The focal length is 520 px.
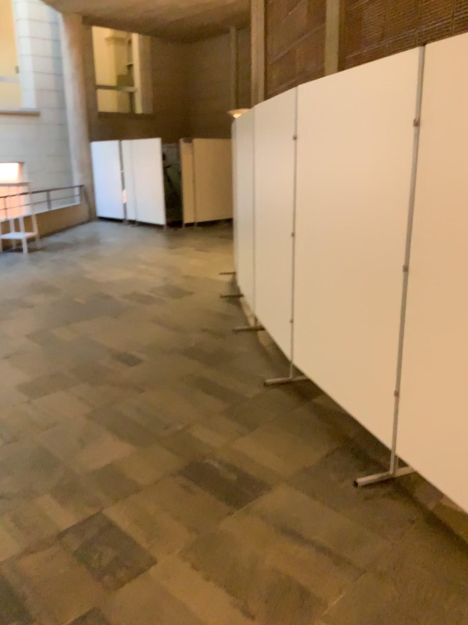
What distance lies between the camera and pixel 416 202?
7.10 feet

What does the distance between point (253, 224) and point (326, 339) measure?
4.75ft

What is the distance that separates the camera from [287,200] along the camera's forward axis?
362 centimetres

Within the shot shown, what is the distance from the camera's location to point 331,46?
3279mm

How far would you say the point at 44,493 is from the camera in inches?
98.1

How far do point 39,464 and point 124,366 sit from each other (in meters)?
1.32

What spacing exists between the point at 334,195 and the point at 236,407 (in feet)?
4.70

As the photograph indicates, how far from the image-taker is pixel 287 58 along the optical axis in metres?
4.25

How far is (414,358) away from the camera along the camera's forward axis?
7.47 feet

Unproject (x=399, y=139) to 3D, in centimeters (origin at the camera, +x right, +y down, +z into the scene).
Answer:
(71, -71, 223)

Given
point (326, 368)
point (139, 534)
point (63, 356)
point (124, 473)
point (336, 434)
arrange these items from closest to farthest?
point (139, 534), point (124, 473), point (336, 434), point (326, 368), point (63, 356)

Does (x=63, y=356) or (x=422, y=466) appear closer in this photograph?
(x=422, y=466)

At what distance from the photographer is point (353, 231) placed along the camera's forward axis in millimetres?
2682

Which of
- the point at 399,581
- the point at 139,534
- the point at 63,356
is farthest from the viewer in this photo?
the point at 63,356

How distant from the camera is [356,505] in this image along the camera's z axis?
236 cm

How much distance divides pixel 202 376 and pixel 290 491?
1.47 metres

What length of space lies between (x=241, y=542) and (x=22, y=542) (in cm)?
92

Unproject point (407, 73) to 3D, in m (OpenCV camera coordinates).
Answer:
(0.72, -0.95, 2.14)

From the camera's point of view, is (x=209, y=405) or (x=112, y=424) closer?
(x=112, y=424)

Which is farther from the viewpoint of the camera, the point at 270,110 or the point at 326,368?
the point at 270,110

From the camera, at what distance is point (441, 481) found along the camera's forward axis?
2.23m

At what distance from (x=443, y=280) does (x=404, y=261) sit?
0.21m

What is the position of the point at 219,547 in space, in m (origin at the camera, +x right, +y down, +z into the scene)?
(-0.06, 0.98, 2.12)
